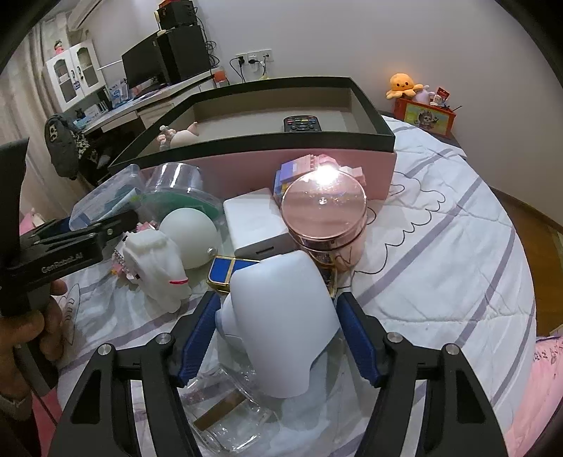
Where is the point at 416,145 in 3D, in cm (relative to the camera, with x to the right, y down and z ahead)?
(17.3, -11.9, 20.9)

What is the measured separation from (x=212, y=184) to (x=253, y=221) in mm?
63

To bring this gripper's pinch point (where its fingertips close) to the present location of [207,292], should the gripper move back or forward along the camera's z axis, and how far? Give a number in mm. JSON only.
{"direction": "back", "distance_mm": 23}

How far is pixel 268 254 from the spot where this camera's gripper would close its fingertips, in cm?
3.1

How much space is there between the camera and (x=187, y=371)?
0.062 meters

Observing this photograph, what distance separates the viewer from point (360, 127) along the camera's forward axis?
0.219 m

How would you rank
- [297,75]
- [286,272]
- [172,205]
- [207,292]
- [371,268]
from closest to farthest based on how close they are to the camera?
[286,272]
[207,292]
[371,268]
[172,205]
[297,75]

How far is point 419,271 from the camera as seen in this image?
12.1 cm

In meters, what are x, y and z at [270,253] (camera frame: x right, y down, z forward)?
(-0.005, 0.008, 0.141)

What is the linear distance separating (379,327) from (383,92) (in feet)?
4.447

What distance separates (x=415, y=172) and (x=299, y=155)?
0.420ft

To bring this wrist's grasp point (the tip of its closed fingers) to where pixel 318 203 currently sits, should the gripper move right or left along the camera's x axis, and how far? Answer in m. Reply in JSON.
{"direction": "right", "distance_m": 0.020}

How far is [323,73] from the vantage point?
37.95 inches

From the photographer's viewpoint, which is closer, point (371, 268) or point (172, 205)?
point (371, 268)

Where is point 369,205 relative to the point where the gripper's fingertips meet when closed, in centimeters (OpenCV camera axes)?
(7.4, -6.6, 3.4)

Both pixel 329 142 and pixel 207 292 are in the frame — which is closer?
pixel 207 292

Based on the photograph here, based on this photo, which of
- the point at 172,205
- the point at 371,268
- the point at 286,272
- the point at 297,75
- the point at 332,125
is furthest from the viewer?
the point at 297,75

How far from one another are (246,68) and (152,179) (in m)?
1.376

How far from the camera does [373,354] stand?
64 mm

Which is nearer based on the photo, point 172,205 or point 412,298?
point 412,298

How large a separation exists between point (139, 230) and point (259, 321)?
0.461ft

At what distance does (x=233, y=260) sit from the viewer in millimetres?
135

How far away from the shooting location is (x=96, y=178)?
1.285m

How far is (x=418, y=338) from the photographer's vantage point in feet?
0.316

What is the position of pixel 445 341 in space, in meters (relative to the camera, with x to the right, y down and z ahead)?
(0.100, 0.060, 0.090)

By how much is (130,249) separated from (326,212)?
11.2 centimetres

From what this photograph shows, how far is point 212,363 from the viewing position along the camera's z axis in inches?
4.21
